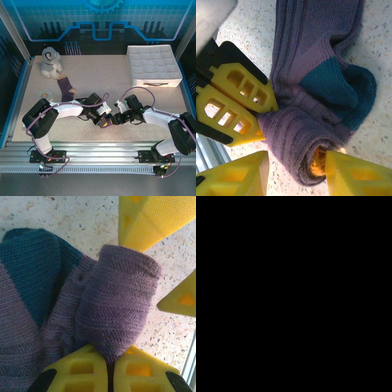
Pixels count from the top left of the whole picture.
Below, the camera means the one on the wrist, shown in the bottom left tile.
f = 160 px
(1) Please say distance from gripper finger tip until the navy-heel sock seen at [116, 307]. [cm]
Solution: The navy-heel sock seen at [116, 307] is 3.7 cm away.
